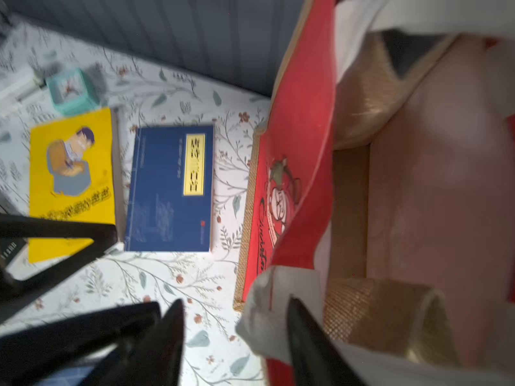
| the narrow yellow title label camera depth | 0.342 m |
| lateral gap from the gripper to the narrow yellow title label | 0.075 m to the left |
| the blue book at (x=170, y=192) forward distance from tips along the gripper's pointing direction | 0.229 m |
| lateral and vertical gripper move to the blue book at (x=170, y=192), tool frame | 0.108 m to the left, 0.062 m down |
